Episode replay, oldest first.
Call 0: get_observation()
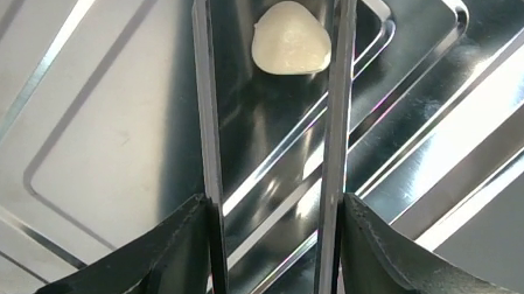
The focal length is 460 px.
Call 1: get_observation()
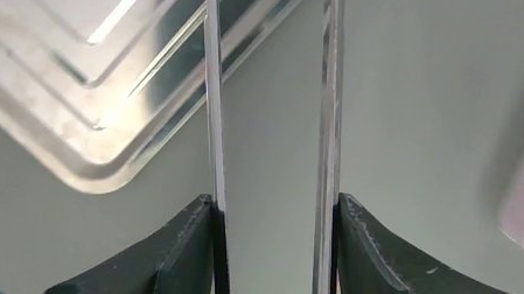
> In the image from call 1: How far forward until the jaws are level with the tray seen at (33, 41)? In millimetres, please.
189
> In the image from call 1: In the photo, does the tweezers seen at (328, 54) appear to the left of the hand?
no
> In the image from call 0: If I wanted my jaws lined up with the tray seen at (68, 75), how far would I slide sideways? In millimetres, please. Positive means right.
-94
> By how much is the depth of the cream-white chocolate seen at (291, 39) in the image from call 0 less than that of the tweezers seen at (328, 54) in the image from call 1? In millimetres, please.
135
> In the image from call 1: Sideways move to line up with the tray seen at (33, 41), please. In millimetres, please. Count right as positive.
-177
